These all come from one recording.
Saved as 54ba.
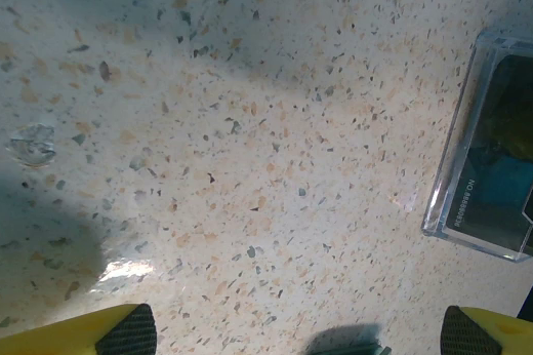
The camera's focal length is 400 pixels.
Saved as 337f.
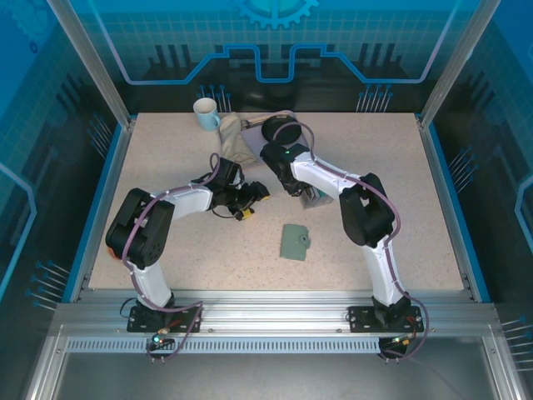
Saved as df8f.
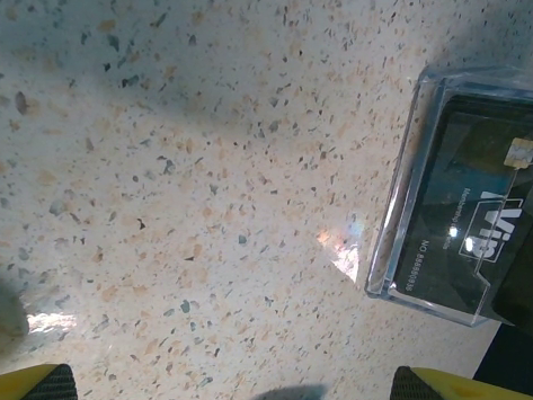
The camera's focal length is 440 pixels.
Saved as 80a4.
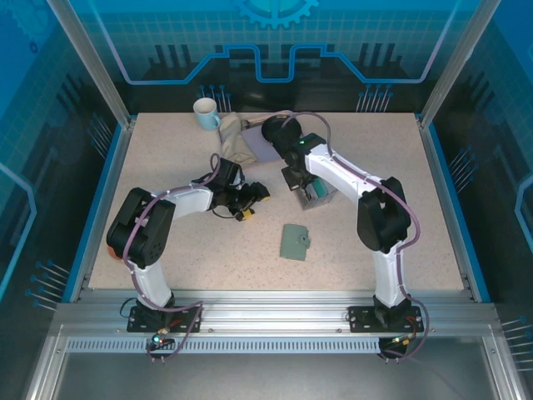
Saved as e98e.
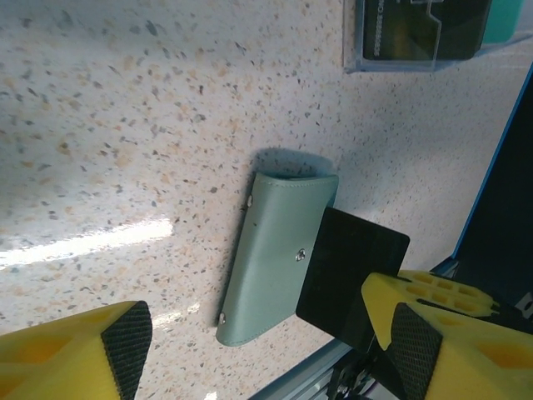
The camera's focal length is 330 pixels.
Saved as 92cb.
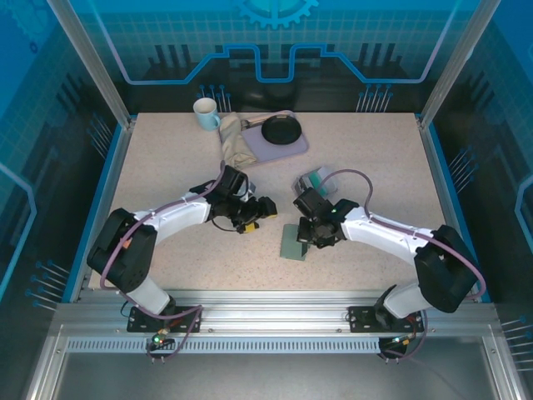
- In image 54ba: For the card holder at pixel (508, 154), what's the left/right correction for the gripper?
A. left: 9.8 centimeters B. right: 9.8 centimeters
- B
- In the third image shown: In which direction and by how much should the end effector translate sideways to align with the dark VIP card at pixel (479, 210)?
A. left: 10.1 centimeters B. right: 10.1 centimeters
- B
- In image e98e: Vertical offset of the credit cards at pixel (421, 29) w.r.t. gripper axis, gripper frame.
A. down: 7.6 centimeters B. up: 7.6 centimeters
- B
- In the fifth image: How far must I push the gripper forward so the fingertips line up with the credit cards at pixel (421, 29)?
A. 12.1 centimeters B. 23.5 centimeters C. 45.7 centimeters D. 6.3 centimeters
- A
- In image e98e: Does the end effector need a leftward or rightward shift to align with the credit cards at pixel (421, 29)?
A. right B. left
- A
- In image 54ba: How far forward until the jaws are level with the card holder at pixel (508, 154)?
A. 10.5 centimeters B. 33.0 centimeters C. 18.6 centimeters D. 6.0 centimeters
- A
